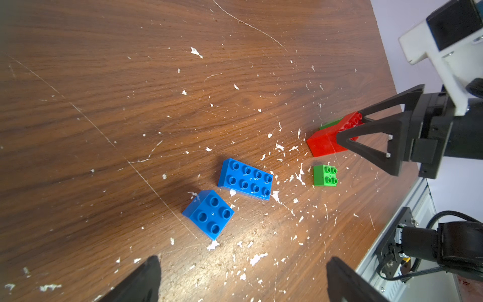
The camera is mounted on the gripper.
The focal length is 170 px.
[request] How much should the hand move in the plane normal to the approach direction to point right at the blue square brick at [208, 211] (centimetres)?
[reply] Move the gripper 2.9 cm left and 2.2 cm down.
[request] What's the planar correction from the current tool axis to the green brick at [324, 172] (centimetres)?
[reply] To line the gripper up with the green brick at [324, 172] in its own frame, it should move 13.5 cm right and 5.6 cm down.
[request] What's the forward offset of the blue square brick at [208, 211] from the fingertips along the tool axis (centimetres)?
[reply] 5.4 cm.
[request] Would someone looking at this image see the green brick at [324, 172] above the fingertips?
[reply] Yes.
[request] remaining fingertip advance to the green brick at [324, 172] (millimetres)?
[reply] The green brick at [324, 172] is 173 mm ahead.
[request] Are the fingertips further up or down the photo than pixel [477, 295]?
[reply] In the photo, the fingertips appear further up.
